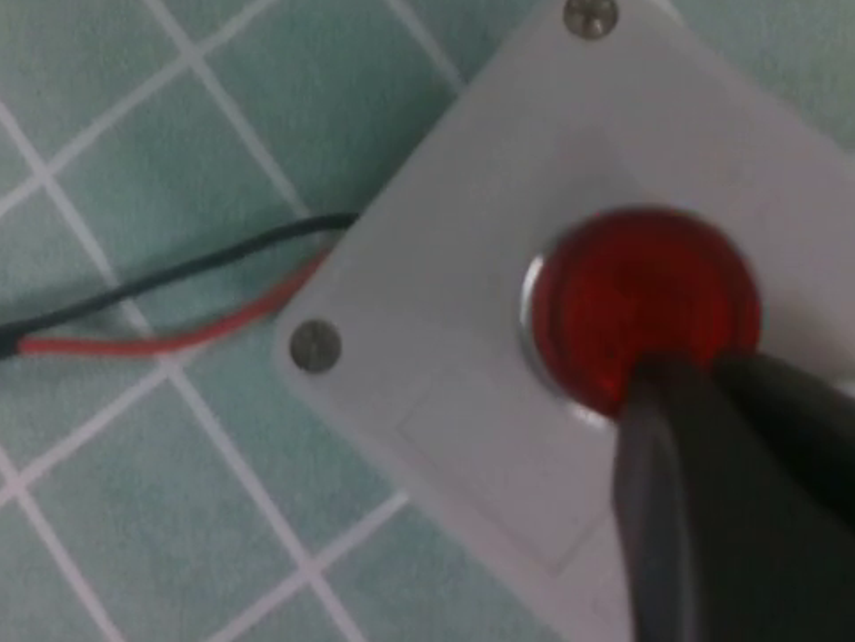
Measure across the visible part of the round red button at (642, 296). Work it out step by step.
Real size ~ 2.6 cm
Opposite edges: (536, 350), (735, 251)
Size in the image = sqrt((735 - 536)**2 + (350 - 251)**2) = 222 px
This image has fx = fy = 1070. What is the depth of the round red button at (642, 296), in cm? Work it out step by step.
Depth = focal length * real size / size in the image = 1070 * 2.6 / 222 = 12.5 cm
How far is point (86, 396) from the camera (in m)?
0.222
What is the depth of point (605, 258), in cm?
13.1
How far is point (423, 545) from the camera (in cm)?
21.0
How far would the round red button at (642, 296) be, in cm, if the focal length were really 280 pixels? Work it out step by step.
Depth = focal length * real size / size in the image = 280 * 2.6 / 222 = 3.3 cm
